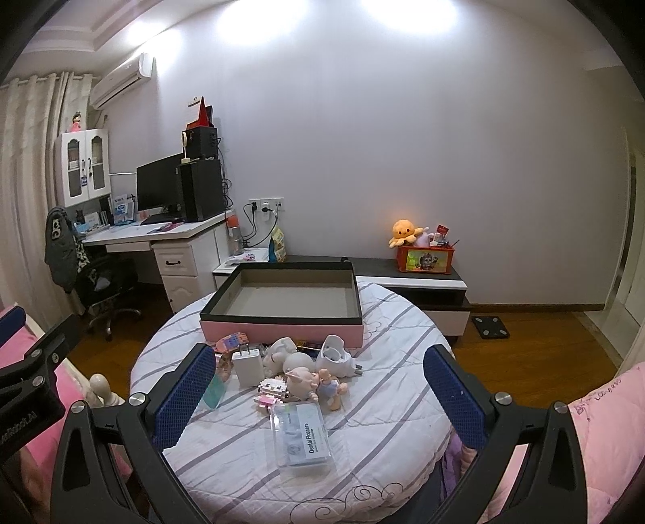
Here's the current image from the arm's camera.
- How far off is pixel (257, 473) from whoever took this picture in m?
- 0.20 metres.
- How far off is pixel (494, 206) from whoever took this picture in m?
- 1.33 metres.
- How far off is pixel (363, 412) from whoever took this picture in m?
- 0.28 metres.
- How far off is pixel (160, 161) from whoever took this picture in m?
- 1.39 metres.
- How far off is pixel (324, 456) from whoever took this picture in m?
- 0.20 metres.
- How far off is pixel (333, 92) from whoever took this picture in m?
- 1.22 metres.
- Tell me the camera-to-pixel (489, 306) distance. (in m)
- 1.61 metres.
